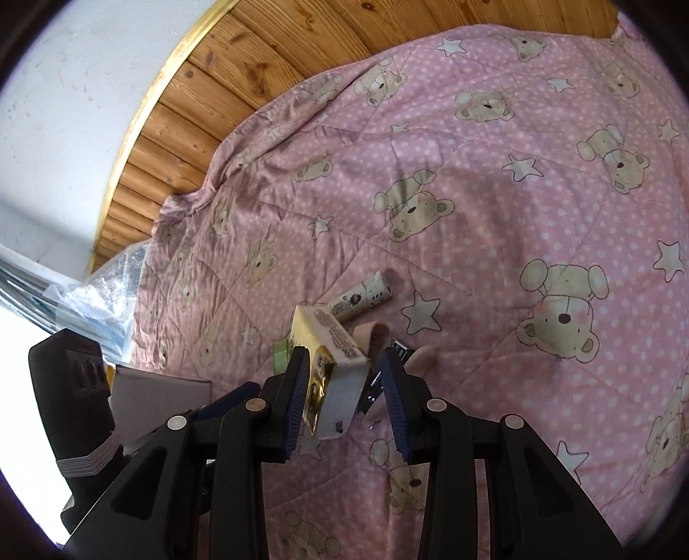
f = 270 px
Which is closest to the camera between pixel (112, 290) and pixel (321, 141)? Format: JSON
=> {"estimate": "pixel (321, 141)"}
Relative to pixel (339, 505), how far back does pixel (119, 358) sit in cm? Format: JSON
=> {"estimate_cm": 66.1}
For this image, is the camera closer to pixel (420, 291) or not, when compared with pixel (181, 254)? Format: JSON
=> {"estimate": true}
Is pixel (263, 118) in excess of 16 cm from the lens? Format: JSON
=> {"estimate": true}
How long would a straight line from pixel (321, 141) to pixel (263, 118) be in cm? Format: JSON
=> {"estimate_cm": 12.4}
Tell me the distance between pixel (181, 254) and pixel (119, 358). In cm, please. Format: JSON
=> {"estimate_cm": 81.2}
